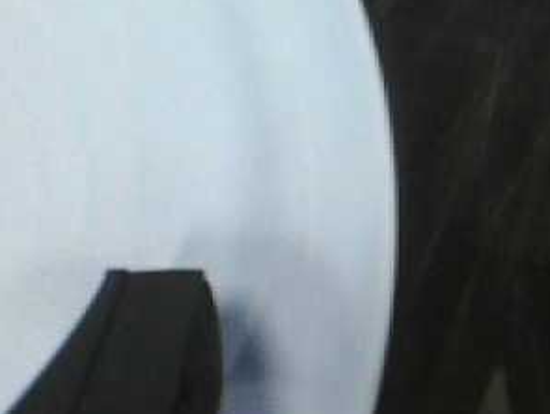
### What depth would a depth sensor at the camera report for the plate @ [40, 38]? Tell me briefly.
Approximately 14.5 centimetres.

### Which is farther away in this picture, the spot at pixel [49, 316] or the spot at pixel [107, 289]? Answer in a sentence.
The spot at pixel [49, 316] is further.

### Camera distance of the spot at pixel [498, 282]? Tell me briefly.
14.1 centimetres or so.

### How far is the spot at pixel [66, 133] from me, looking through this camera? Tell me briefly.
Looks like 14.4 centimetres.

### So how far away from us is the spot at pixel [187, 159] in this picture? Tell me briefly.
14.4 centimetres or so.

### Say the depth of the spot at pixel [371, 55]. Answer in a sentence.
It's about 14.1 centimetres away.

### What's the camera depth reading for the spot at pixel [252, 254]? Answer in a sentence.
I'd say 14.2 centimetres.

